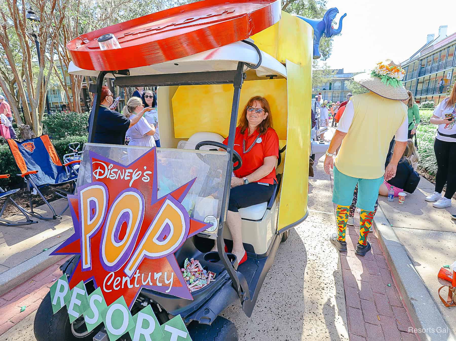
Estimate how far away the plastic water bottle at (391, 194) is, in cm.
448.0
